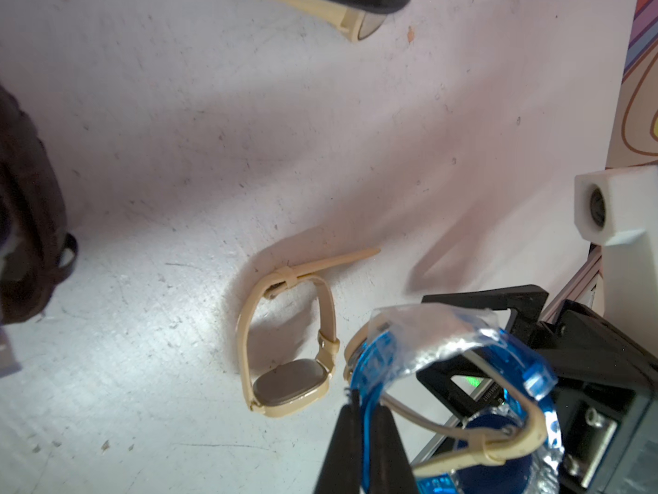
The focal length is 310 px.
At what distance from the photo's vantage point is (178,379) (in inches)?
5.62

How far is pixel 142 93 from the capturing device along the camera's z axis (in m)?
0.106

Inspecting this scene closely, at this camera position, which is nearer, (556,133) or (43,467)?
(43,467)

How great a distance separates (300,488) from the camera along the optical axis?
21.2 centimetres

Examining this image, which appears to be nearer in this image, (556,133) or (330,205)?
(330,205)

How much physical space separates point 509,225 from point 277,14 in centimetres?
23.8

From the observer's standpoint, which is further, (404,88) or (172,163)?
(404,88)

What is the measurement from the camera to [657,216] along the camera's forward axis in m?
0.125

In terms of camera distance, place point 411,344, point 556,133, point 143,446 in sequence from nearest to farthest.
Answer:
point 411,344
point 143,446
point 556,133

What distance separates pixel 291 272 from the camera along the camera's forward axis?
0.154 m

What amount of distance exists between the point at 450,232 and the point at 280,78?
0.150 metres

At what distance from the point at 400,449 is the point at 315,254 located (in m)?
0.100

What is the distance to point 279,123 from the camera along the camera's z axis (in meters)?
0.131

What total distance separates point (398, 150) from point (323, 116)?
0.050 m

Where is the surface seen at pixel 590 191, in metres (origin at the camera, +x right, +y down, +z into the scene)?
(0.133, -0.026, 0.145)

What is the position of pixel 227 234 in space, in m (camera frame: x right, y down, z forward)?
(-0.041, -0.005, 0.135)

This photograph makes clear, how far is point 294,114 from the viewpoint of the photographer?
0.134m

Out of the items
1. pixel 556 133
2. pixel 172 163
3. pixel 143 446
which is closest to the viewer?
pixel 172 163

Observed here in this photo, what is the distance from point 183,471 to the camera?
158mm

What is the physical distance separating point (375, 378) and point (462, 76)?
171mm

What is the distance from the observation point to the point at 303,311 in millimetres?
168

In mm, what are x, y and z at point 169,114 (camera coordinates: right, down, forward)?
(-53, -42, 112)

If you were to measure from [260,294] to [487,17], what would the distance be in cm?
19.6
